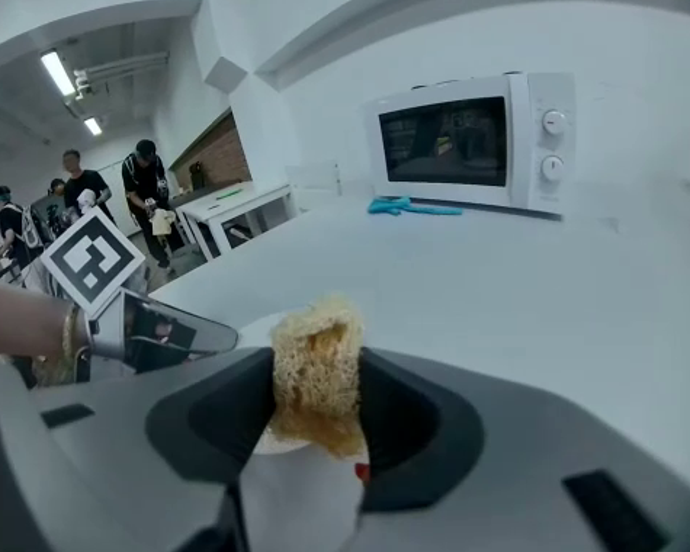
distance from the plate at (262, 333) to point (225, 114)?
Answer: 219.2 cm
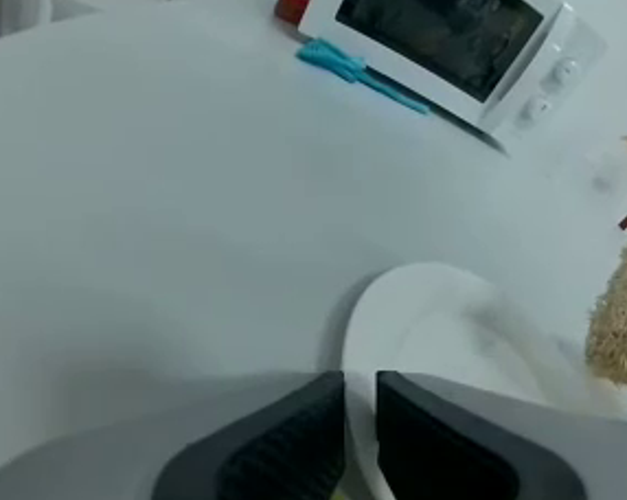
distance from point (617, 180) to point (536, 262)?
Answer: 117.6 cm
